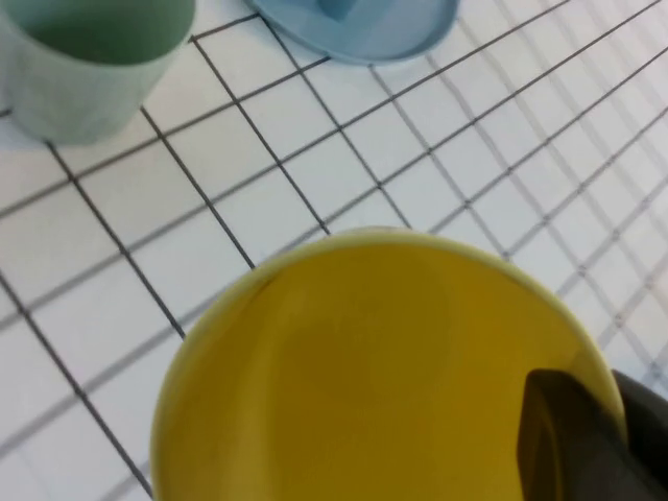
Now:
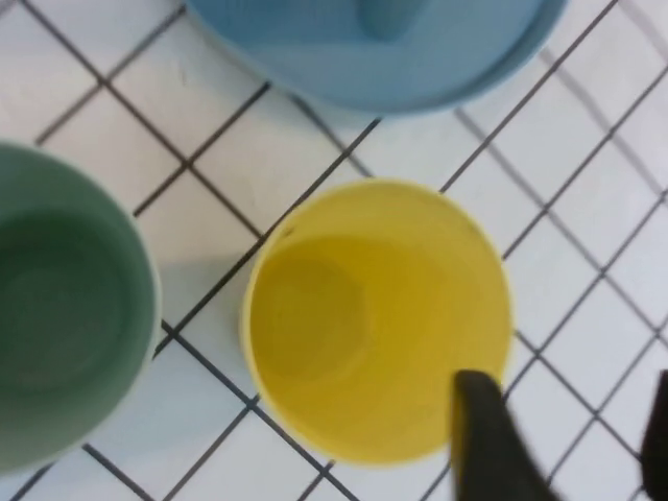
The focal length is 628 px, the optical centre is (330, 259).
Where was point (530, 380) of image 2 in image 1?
hidden
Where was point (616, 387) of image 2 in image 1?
hidden
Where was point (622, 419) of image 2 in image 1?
hidden
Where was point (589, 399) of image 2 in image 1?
hidden
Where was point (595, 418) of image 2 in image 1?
hidden
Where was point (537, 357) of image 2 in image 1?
hidden
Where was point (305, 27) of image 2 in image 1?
out of view
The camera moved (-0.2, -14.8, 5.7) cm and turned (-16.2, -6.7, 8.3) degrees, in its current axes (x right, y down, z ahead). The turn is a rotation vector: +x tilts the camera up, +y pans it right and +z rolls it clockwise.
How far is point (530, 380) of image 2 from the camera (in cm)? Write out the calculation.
Match in image 1: hidden, so can't triangulate
Depth ≈ 29.6 cm
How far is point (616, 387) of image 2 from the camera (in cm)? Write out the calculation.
Match in image 1: hidden, so can't triangulate
Depth ≈ 30.8 cm
